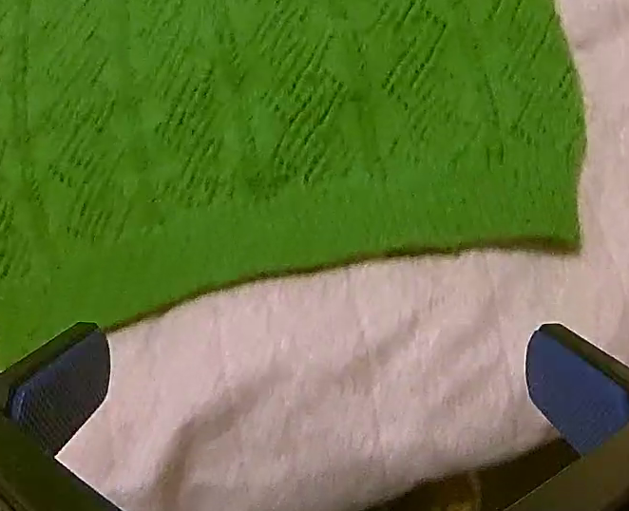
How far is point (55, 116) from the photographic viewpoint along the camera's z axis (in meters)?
0.402

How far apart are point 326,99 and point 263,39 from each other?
0.181 ft

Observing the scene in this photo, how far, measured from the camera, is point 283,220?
0.369m

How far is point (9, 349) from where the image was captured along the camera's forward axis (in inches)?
14.29

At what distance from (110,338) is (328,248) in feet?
0.416

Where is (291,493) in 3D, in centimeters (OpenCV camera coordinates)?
(-1.1, 12.2, 34.5)

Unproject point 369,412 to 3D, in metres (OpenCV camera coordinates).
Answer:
(0.027, 0.078, 0.341)

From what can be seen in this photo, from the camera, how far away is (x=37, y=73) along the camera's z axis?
1.363 ft

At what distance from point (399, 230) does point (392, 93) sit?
0.282 feet

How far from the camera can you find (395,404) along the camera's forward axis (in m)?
0.341

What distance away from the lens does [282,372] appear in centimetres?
34.6

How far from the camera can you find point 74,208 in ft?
1.271

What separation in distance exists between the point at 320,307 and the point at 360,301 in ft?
0.066

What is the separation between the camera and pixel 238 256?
36.6cm

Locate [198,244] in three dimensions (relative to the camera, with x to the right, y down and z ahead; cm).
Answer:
(-6.2, -0.5, 37.2)

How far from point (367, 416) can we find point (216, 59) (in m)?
0.219

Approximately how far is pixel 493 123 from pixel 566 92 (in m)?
0.050

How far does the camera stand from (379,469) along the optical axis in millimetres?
343
